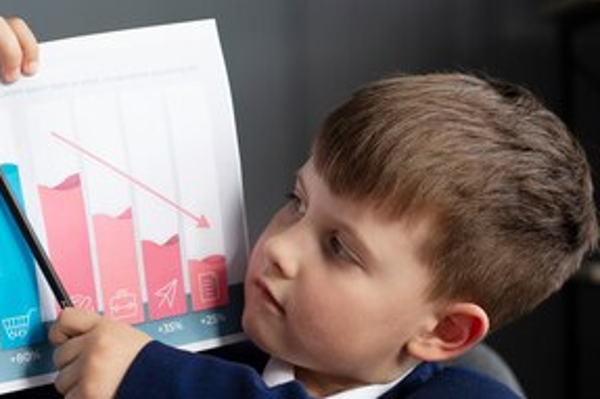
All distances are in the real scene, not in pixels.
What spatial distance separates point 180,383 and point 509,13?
1803 mm

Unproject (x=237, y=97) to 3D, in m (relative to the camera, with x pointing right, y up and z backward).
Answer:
(-0.10, 0.16, -2.64)

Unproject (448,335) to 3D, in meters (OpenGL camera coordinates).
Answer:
(0.11, -0.10, -1.19)

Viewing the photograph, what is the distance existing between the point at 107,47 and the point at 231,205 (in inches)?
5.6

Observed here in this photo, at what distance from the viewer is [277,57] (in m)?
2.67

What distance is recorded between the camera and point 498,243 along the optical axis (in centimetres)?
116

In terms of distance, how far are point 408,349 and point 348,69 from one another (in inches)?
60.7

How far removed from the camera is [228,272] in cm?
114

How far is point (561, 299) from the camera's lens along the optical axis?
2670mm

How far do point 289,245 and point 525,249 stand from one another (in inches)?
7.1

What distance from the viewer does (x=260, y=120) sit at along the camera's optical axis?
266 cm

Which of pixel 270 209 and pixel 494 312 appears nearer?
pixel 494 312

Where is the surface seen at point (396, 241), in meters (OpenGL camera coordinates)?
(0.07, -0.03, -1.13)

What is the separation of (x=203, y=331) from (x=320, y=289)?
0.09 meters

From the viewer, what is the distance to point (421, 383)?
118 centimetres

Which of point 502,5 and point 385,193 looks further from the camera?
point 502,5

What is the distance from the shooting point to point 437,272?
115 centimetres

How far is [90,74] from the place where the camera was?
3.60 feet

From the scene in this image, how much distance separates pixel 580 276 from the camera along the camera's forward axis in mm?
2492

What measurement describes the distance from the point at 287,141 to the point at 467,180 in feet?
5.04

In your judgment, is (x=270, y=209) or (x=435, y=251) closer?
(x=435, y=251)
